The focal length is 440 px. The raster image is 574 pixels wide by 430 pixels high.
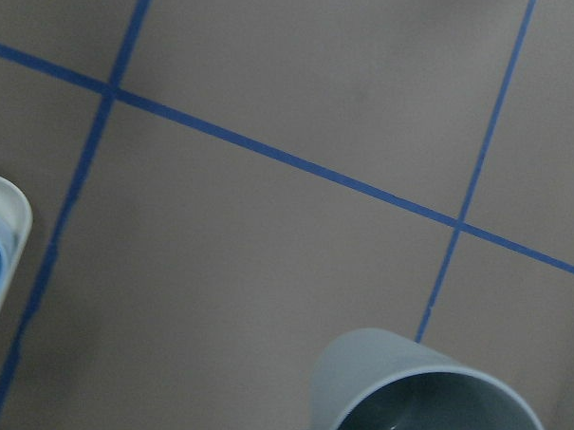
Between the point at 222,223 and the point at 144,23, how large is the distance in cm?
18.4

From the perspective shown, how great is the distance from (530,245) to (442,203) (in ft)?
0.513

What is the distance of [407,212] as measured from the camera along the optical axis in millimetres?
491

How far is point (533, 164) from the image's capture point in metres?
0.553

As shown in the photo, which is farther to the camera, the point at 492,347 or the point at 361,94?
the point at 492,347

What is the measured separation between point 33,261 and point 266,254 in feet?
0.662

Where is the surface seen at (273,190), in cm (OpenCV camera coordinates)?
(-1.3, -2.4, 43.0)

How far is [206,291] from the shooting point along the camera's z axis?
417 mm

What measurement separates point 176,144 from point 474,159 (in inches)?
13.40

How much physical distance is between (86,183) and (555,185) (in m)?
0.552

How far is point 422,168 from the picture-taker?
1.612 feet

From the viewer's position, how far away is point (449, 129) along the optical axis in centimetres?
49.8

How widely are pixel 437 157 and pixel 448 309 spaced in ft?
0.600

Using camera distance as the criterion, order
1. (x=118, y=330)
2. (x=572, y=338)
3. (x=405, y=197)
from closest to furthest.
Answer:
(x=118, y=330) < (x=405, y=197) < (x=572, y=338)

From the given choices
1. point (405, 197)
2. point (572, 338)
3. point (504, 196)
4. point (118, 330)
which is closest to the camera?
point (118, 330)

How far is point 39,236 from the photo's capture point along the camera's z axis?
1.181ft

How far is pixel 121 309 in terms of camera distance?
390 mm

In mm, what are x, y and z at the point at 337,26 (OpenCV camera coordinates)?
(49, -185, 435)

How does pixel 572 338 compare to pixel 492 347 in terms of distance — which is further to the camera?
pixel 572 338

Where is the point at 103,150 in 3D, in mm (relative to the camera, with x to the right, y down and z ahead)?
(-154, -54, 371)

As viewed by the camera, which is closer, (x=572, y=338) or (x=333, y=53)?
(x=333, y=53)

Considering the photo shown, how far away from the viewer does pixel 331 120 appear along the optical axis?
0.444 m

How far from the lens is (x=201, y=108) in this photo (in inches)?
15.60
